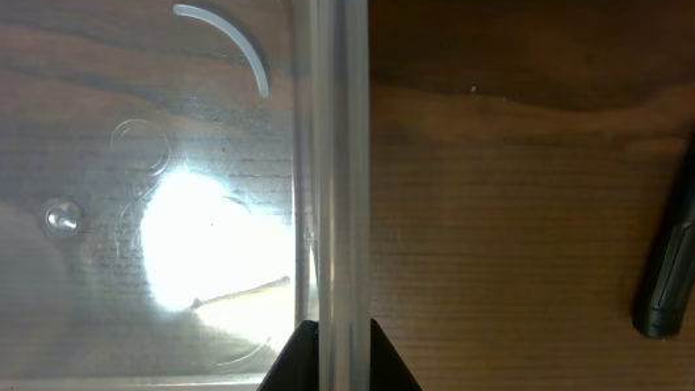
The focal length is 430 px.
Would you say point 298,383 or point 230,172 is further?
point 230,172

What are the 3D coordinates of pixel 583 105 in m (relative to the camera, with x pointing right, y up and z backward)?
(0.084, 0.032, -0.153)

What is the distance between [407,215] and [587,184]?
0.069 meters

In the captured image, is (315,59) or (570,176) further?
(570,176)

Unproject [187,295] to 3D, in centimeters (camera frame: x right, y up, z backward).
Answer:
(-6.4, -4.0, -16.8)

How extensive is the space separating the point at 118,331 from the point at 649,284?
0.218 meters

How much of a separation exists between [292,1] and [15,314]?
16.4 cm

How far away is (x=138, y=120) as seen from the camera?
144 millimetres

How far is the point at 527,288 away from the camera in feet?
0.589

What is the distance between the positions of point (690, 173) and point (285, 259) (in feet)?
0.499

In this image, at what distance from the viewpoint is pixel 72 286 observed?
0.164 m

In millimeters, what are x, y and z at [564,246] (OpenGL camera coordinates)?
(87, -20, -174)

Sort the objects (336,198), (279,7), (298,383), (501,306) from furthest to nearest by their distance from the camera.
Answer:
(501,306)
(336,198)
(279,7)
(298,383)

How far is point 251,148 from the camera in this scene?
0.491 feet

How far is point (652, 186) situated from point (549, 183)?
0.134ft

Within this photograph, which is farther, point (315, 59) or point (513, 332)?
point (513, 332)

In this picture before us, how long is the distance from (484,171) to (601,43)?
0.185ft

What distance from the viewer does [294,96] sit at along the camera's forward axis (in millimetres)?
144

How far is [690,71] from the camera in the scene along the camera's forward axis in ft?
0.497

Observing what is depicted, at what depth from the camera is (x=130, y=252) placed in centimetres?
16.0

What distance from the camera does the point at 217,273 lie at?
166 mm

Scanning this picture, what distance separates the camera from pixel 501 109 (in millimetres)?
152

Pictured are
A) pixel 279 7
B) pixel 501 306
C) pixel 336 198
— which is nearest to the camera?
pixel 279 7
